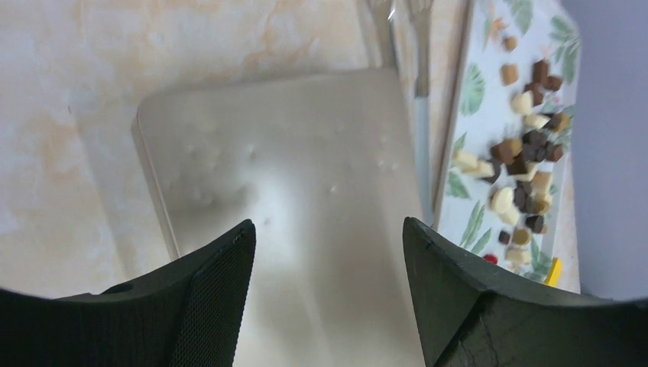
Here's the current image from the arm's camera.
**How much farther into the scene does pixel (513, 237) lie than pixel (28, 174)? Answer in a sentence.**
My estimate is 30.0 centimetres.

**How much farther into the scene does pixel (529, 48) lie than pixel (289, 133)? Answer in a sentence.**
My estimate is 28.0 centimetres.

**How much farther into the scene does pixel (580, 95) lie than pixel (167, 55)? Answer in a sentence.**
My estimate is 38.6 centimetres.

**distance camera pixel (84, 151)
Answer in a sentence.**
I'd say 21.5 centimetres.

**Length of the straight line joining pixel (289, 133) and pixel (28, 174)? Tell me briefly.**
Roughly 16.1 centimetres.

